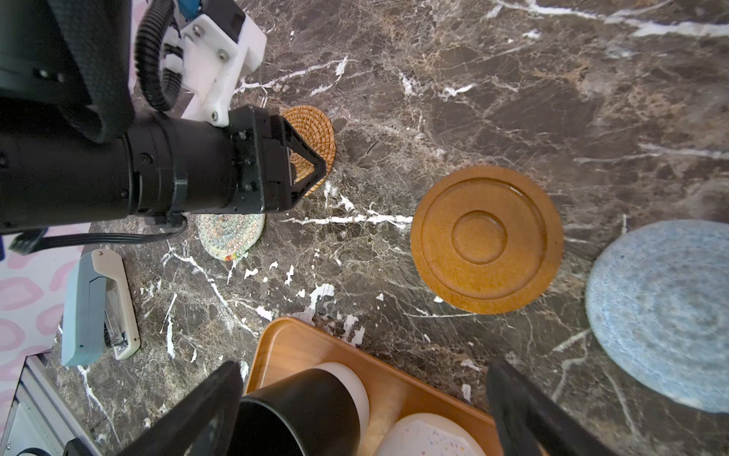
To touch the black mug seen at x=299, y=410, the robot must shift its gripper one inch to the left, three inches down and one inch forward.
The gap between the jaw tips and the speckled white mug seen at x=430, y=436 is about four inches.
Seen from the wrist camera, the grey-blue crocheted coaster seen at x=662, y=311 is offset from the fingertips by seven inches to the right.
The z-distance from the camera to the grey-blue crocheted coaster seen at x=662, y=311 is six inches.
